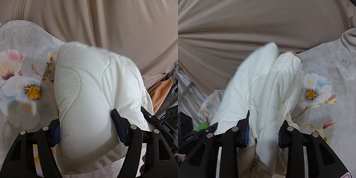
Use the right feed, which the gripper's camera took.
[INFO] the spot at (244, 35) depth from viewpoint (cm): 38
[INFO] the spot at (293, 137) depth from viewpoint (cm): 7
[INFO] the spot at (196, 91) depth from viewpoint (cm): 65
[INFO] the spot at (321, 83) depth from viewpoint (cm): 30
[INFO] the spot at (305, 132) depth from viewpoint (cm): 23
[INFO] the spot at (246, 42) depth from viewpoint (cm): 42
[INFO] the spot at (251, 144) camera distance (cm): 8
